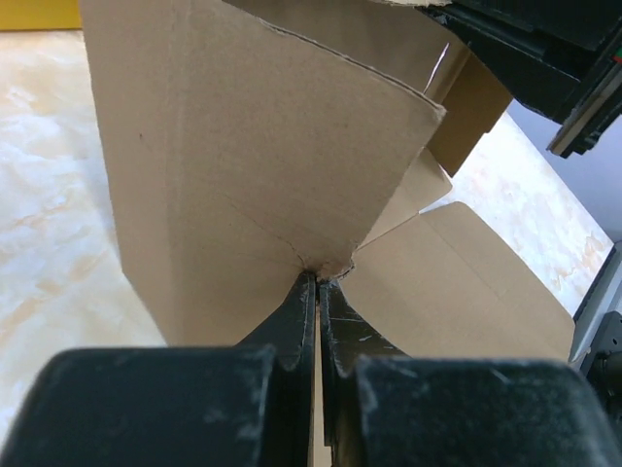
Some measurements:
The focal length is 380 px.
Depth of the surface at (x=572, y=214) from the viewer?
That's 0.517 m.
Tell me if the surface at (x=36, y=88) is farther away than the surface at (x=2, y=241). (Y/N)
Y.
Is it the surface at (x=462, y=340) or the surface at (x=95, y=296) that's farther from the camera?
Looks like the surface at (x=462, y=340).
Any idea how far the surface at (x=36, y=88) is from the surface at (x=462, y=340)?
It's about 0.362 m.
